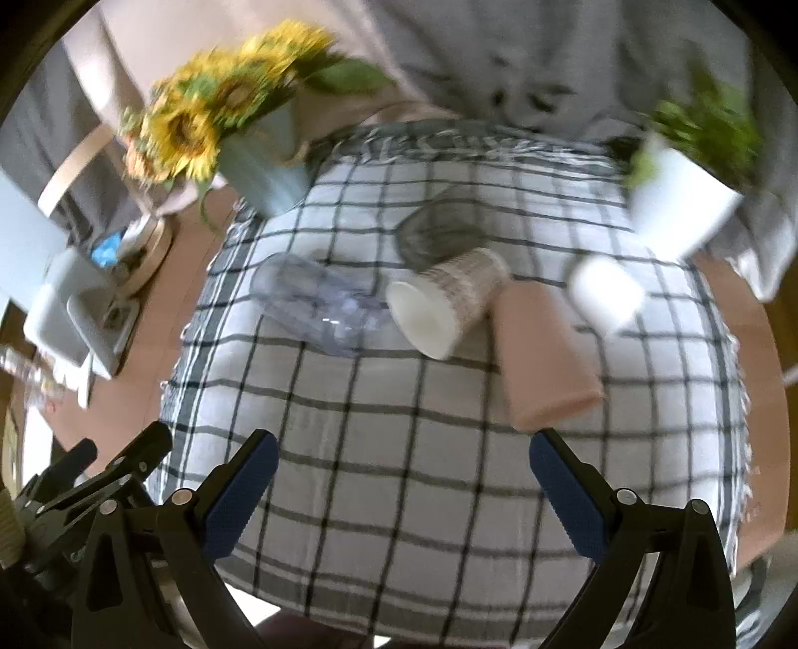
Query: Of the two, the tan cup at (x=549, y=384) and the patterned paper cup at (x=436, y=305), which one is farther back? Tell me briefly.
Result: The patterned paper cup lies farther out.
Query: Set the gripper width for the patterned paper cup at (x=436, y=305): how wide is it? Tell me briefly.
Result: About 0.060 meters, judging by the image.
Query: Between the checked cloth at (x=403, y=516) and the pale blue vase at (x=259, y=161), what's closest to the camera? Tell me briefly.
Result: The checked cloth.
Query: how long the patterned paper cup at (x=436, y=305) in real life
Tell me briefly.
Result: around 0.098 meters
